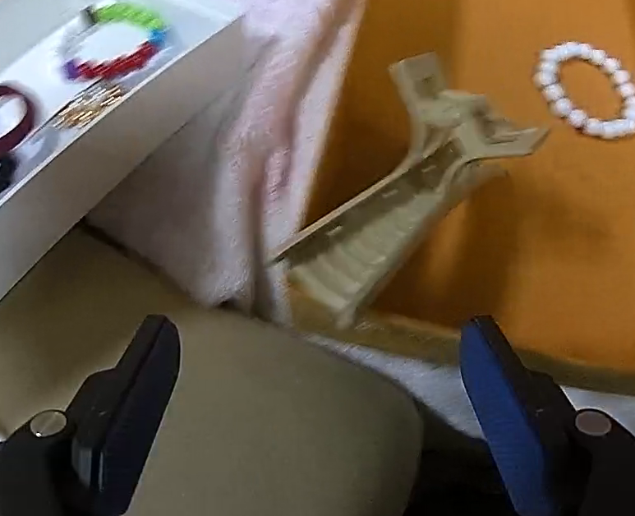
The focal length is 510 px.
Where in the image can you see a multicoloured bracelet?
(116,37)

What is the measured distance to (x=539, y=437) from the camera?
7.2cm

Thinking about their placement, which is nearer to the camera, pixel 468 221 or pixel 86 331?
pixel 86 331

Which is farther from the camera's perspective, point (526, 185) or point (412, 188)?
point (526, 185)

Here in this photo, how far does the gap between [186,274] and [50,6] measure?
6.70 inches

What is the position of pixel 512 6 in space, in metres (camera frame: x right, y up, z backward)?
(0.115, 0.143, -0.252)

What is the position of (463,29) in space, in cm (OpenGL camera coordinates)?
(7.9, 12.0, -24.1)

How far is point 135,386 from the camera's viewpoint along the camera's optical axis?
3.33 inches

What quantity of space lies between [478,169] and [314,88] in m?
0.117

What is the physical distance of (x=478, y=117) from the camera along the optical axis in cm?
14.4

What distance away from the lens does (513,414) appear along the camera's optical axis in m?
0.081

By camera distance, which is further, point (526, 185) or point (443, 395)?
point (443, 395)

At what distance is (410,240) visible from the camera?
5.64 inches

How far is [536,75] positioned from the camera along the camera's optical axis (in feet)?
0.760

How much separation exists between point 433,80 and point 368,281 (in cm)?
6.9

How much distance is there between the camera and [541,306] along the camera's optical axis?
0.191 metres

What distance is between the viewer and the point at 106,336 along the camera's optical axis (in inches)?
7.18

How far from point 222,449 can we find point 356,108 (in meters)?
0.144

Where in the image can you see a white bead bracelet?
(589,89)
